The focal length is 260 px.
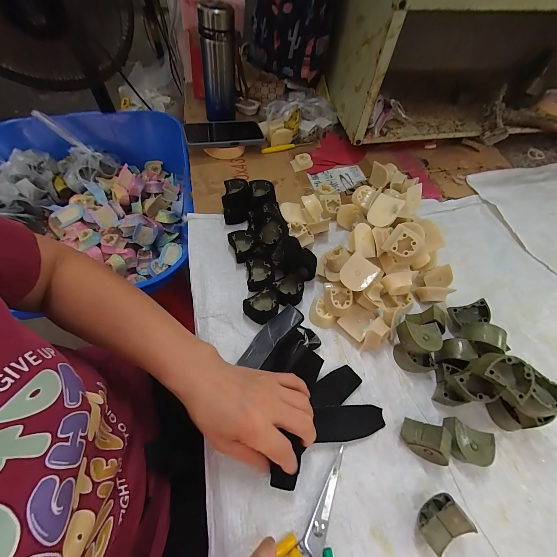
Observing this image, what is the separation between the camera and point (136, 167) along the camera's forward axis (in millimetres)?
783

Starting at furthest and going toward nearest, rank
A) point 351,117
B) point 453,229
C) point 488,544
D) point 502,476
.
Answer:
point 351,117 → point 453,229 → point 502,476 → point 488,544

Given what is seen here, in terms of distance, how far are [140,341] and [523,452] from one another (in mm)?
461

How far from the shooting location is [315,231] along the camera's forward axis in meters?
0.455

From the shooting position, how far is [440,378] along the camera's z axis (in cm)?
33.8

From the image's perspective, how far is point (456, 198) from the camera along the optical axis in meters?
0.538

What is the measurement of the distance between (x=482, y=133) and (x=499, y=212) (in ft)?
0.670

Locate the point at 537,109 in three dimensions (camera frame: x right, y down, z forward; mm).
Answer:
(631, -412, 632)

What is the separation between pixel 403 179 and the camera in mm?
497

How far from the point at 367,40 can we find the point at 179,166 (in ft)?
1.823

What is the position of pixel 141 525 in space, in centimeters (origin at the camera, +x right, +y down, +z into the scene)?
(-14.6, 26.5, 27.7)

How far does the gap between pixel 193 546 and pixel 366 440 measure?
24.1cm

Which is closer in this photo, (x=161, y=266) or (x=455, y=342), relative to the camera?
(x=455, y=342)

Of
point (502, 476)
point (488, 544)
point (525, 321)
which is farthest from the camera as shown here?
point (525, 321)

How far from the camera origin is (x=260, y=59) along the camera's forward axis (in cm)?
57.5

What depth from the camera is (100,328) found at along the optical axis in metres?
0.250

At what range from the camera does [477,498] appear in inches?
11.34

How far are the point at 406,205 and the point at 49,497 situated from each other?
1.664 ft

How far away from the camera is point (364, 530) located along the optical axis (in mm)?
267

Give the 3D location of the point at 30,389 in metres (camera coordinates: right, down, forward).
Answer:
(-0.153, 0.068, 0.159)

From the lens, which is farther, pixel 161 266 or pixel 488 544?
pixel 161 266

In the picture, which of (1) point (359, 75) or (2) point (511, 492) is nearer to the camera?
(2) point (511, 492)

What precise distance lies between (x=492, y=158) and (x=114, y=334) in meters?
0.829
